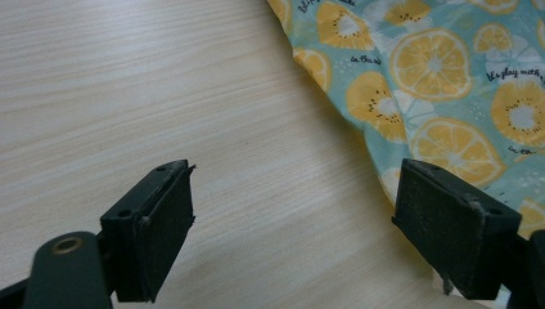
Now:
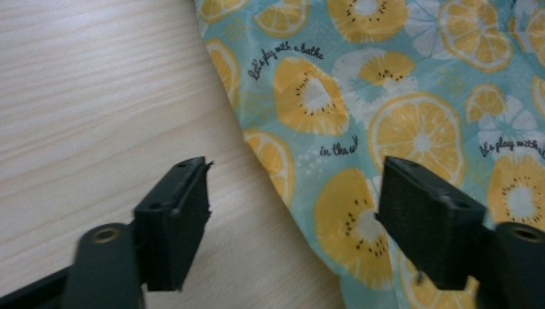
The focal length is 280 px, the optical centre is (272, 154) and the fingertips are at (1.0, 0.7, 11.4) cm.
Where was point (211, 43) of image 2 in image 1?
out of view
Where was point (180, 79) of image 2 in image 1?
[243, 25]
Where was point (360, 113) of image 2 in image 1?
[384, 46]
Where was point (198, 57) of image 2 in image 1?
[256, 11]
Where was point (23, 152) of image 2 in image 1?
[135, 63]
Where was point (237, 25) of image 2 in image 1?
out of view
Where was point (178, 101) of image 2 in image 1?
[241, 38]
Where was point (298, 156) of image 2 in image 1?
[334, 62]
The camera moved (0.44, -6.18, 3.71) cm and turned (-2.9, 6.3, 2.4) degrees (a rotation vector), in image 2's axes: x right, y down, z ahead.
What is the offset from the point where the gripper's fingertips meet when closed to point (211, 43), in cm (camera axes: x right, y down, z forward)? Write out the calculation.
Match in image 1: out of view, so can't triangulate
Depth by eye ~ 14.9 cm
Right of the camera = (x - centre x) * depth / focal length = (211 - 272) * 14.9 / 280 = -3.2 cm
Down from the camera = (y - centre y) * depth / focal length = (43 - 154) * 14.9 / 280 = -5.9 cm
From the fingertips = (right, down, depth) - fingertips = (-3.2, -5.9, 14.9) - (1.0, 0.7, 11.4) = (-4.2, -6.6, 3.5) cm
Between the fingers? no
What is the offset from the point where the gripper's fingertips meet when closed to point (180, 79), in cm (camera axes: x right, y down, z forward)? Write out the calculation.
Match in image 1: (243, 25)
Lens distortion: small
With the camera's turn undone = (243, 25) rotated by (2.9, -6.3, -2.4) degrees = (204, 7)
Disparity in y = 7 - 79 = -72 px
Pixels from centre = 7 - 154 = -147 px
Depth = (focal length * move down - pixels from centre * move ahead) / disparity = (280 * (-6.18) - (-147) * 3.71) / (-72) = (-1730.4 - (-545.37)) / (-72) = -1185.03 / (-72) = 16.5 cm
Right of the camera = (x - centre x) * depth / focal length = (180 - 272) * 16.5 / 280 = -5.4 cm
Down from the camera = (y - centre y) * depth / focal length = (79 - 154) * 16.5 / 280 = -4.4 cm
From the fingertips = (right, down, depth) - fingertips = (-5.4, -4.4, 16.5) - (1.0, 0.7, 11.4) = (-6.4, -5.1, 5.1) cm
Between the fingers? no
